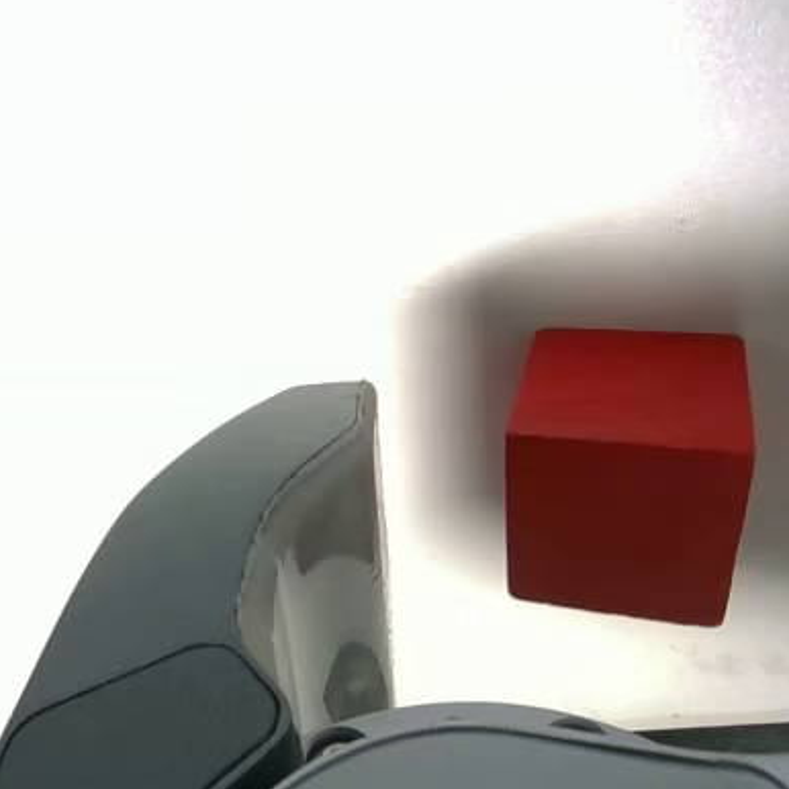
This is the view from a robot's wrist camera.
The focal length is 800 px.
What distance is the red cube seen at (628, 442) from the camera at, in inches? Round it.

approx. 5in

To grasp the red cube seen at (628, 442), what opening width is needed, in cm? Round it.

approx. 4cm

